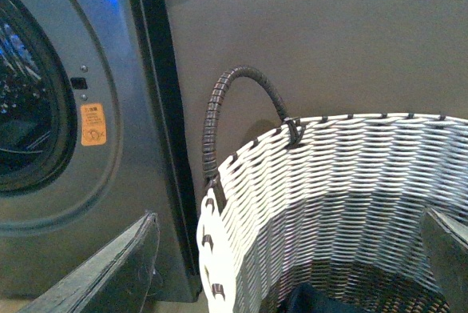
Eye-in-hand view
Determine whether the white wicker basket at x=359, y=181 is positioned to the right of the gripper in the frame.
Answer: Yes
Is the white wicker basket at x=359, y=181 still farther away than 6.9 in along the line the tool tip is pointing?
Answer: Yes
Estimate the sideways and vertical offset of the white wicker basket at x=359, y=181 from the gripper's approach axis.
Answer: Right by 4.7 in, down by 6.5 in
